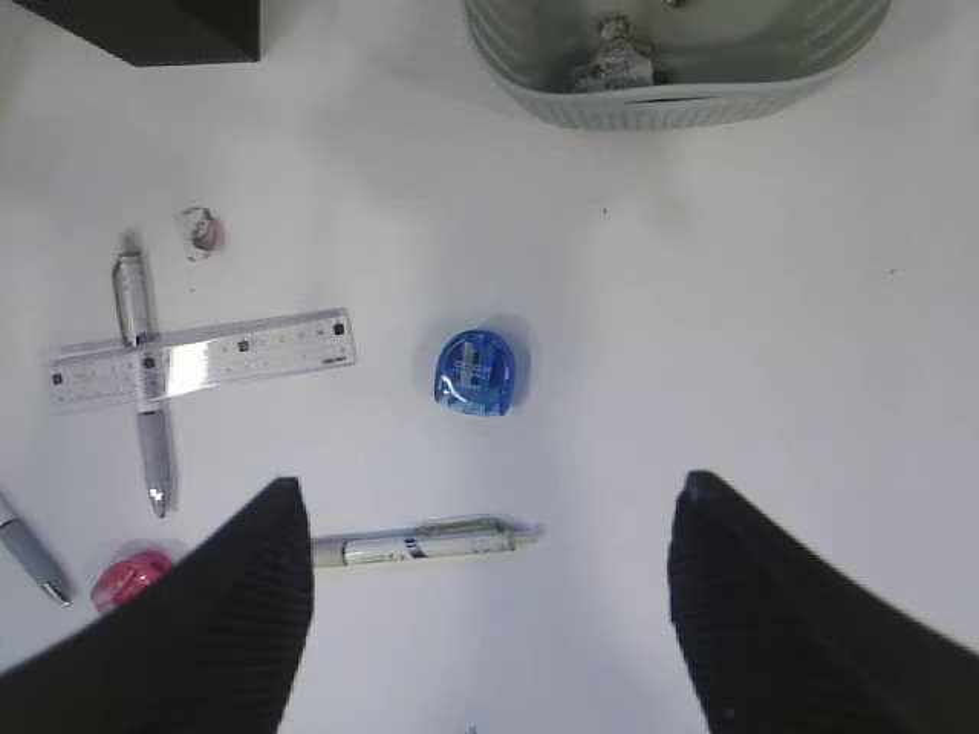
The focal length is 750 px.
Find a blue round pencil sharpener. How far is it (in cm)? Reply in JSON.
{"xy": [476, 372], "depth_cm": 34.9}
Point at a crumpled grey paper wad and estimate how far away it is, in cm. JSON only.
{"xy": [615, 57], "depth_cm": 33.9}
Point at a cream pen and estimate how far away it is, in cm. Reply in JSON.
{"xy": [426, 542], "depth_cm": 36.3}
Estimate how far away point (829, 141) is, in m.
0.337
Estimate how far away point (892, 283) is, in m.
0.334
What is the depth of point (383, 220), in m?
0.377
